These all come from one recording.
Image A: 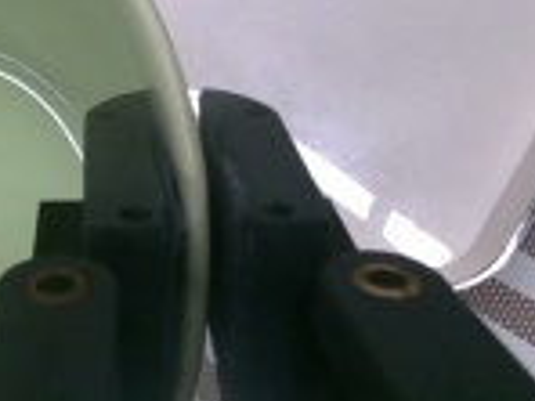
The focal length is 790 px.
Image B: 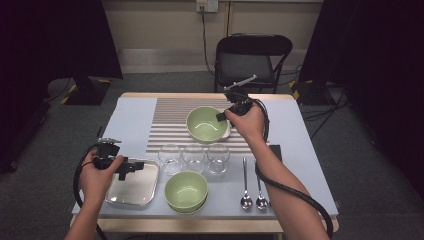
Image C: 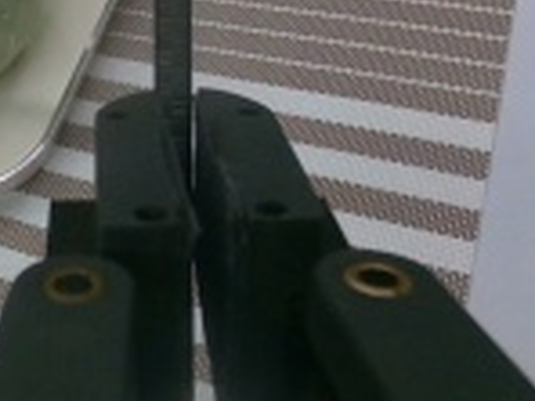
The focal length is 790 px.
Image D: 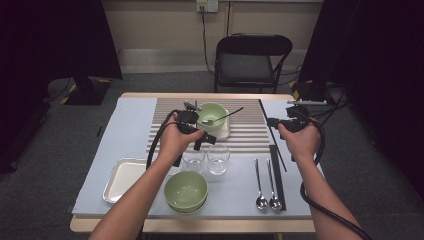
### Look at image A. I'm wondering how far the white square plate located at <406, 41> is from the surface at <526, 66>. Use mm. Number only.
37

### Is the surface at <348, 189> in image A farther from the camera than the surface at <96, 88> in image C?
Nope.

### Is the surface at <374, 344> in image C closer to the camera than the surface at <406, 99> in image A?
Yep.

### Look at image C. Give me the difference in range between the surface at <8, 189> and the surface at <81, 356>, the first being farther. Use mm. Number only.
226

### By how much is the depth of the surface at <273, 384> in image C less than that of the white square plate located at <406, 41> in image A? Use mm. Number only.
188

